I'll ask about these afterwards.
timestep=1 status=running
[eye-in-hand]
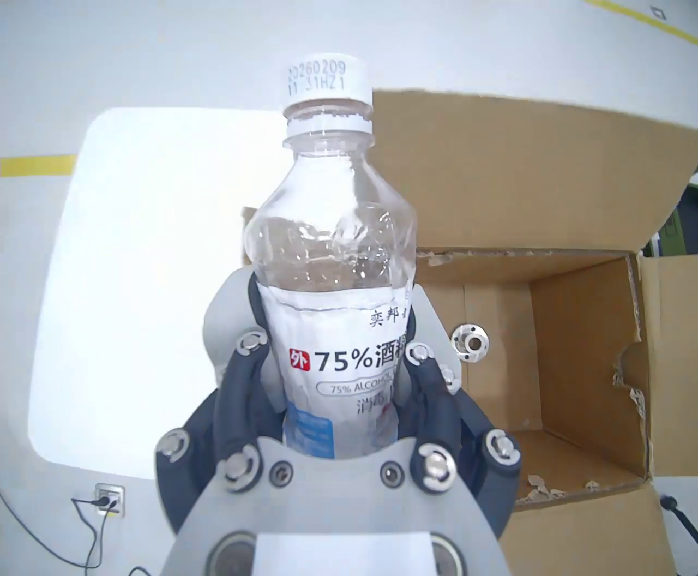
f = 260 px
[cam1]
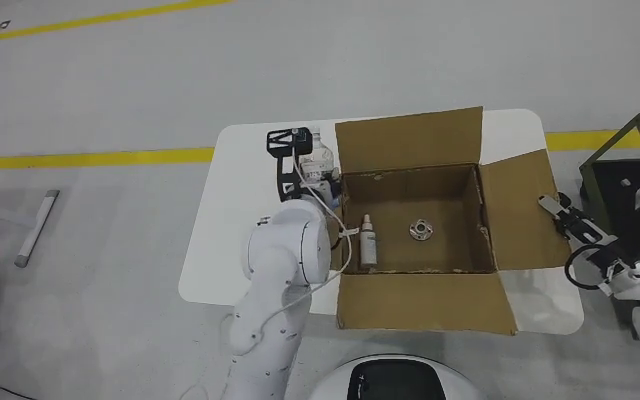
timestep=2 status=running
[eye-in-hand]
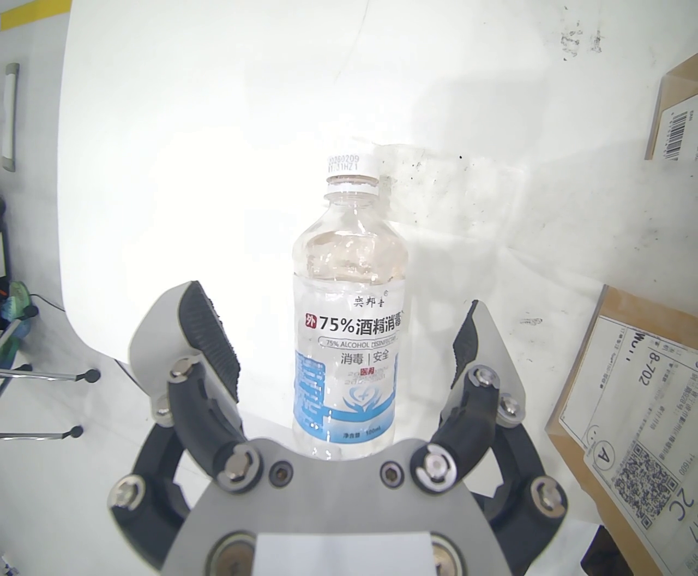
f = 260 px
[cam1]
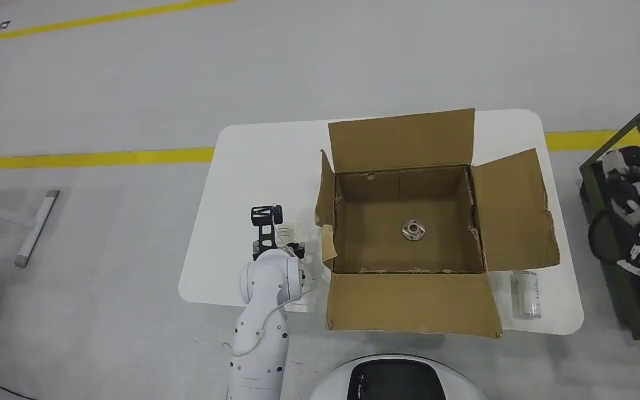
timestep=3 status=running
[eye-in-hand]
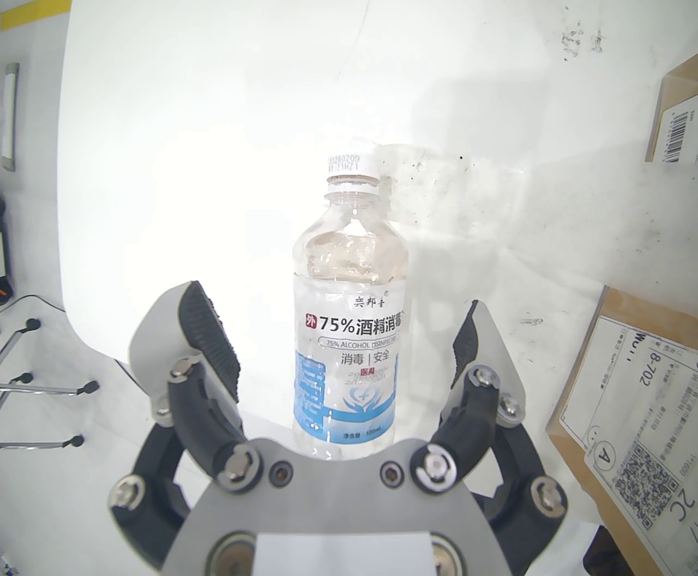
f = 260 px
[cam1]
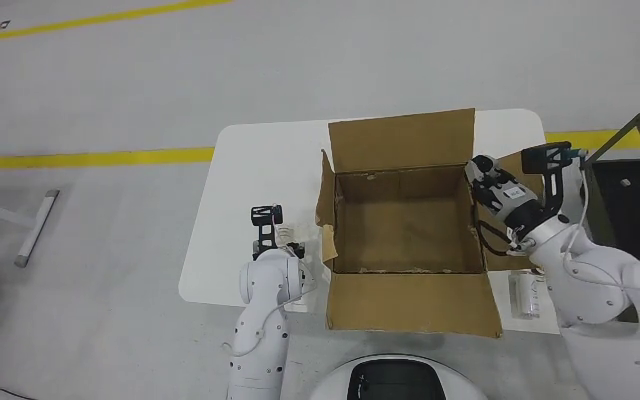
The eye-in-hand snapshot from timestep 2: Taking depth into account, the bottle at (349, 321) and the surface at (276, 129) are 14.5 centimetres apart.
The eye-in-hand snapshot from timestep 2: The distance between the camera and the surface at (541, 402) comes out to 17.5 centimetres.
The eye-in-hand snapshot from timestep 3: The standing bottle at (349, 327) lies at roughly 13.0 centimetres from the camera.
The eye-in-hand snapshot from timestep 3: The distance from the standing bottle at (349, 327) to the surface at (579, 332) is 15.3 centimetres.
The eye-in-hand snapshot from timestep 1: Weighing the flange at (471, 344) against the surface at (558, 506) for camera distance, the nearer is the surface at (558, 506).
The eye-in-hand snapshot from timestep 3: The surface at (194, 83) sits 18.4 centimetres from the camera.
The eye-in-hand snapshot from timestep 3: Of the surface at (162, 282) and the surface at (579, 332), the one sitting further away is the surface at (162, 282).
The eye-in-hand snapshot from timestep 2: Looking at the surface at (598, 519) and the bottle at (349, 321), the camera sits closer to the bottle at (349, 321).
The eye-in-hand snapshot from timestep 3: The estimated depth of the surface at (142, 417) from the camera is 115.4 centimetres.
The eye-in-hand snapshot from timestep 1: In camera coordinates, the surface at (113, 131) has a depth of 42.2 centimetres.
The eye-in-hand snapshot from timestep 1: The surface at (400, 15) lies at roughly 51.1 centimetres from the camera.
